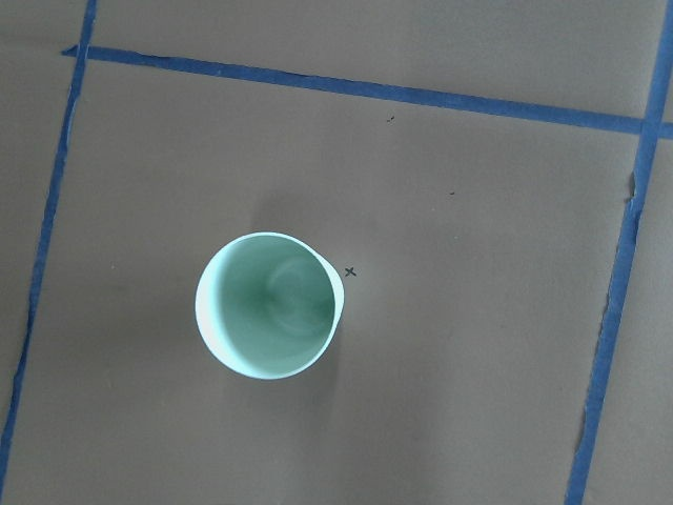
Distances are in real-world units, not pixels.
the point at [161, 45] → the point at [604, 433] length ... 39.9 centimetres
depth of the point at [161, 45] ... 35.7 centimetres
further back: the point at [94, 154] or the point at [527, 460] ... The point at [94, 154]
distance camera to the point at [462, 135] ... 31.8 centimetres
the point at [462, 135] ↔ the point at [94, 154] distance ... 26.8 centimetres
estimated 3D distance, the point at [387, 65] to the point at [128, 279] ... 23.9 centimetres
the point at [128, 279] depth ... 35.7 centimetres
